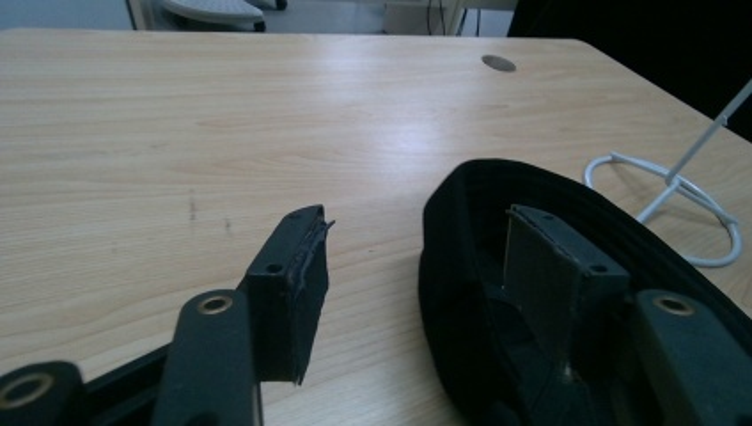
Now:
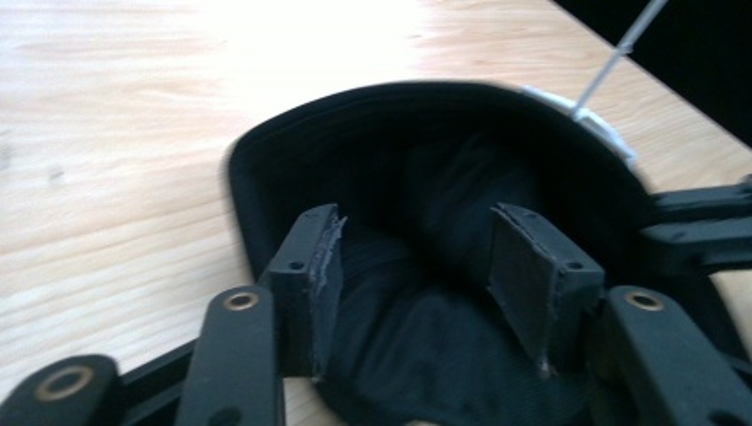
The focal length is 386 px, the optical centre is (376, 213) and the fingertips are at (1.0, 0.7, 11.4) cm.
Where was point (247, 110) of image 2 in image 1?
[367, 173]
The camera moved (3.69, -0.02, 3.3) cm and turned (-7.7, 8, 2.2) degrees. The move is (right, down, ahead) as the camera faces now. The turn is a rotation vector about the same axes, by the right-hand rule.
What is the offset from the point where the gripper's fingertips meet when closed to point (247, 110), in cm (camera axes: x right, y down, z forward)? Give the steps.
Match in image 1: (367, 173)
Lens distortion: small
With the camera's turn undone = (367, 173) rotated by (7.7, -8, -2.2) degrees = (309, 120)
Disparity in x = 309 - 247 = 62 px
Pixels from centre = 309 - 376 = -67 px
Depth = (focal length * move right - pixels from centre * move ahead) / disparity = (386 * 3.69 - (-67) * 3.3) / 62 = (1424.34 - (-221.1)) / 62 = 1645.44 / 62 = 26.5 cm
Right of the camera = (x - centre x) * depth / focal length = (247 - 376) * 26.5 / 386 = -8.9 cm
Down from the camera = (y - centre y) * depth / focal length = (110 - 213) * 26.5 / 386 = -7.1 cm
From the fingertips = (right, down, depth) - fingertips = (-8.9, -7.1, 26.5) - (1.0, 0.7, 11.4) = (-9.9, -7.8, 15.1) cm
If I closed now, would that point be between the fingertips? no
